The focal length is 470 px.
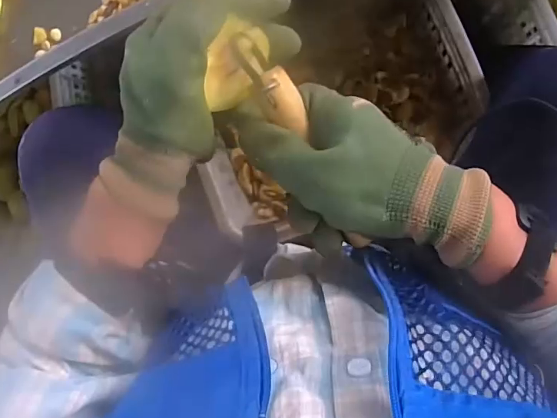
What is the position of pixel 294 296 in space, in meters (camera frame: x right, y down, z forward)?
(0.010, 0.051, 0.273)

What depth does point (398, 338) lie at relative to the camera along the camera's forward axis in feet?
0.64

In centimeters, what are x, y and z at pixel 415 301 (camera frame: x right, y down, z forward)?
(7.2, 4.7, 23.5)

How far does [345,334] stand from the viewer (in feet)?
0.78

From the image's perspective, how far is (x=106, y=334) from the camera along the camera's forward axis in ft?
0.88

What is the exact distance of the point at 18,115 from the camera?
787 millimetres

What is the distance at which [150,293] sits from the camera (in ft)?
0.99

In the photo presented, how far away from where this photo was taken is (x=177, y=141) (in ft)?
0.83

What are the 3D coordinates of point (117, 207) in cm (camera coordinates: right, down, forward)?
(-9.2, -0.2, 26.2)

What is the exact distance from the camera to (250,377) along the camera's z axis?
21.2 cm

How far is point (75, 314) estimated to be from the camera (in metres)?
0.26

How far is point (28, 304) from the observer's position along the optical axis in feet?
0.87
